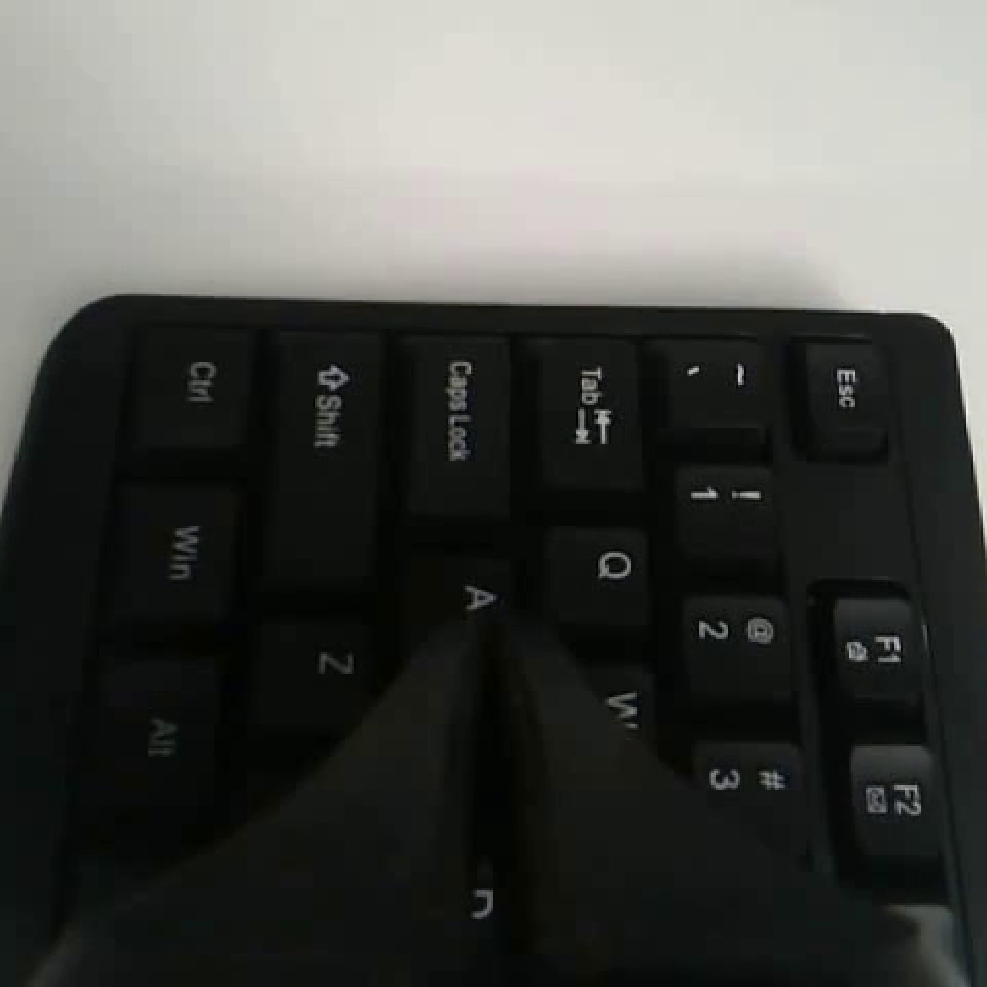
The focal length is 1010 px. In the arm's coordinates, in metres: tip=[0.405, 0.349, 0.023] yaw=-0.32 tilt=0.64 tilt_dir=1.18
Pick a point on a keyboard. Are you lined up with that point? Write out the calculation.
Keyboard: at (336, 412)
Spot straight below the gripper: (469, 737)
Gap right in the image ≈ -0.021 m
Gap up in the image ≈ 0.045 m
Image right, in the arm's axes = (cos(yaw), sin(yaw)) = (cos(-0.32), sin(-0.32)) = (0.949, -0.315)
Image up, in the arm's axes = (-sin(yaw), cos(yaw)) = (0.315, 0.949)
Move = gap right × image right + gap up × image up = -0.021 × (0.949, -0.315) + 0.045 × (0.315, 0.949) = (-0.006, 0.049) m
Target = tip + move = (0.405, 0.349) + (-0.006, 0.049) = (0.399, 0.398) m
Length of the move = √((-0.006)² + 0.049²) = 0.049 m
Lined up (within 0.02 m)? 0.049 ≥ 0.02, so no
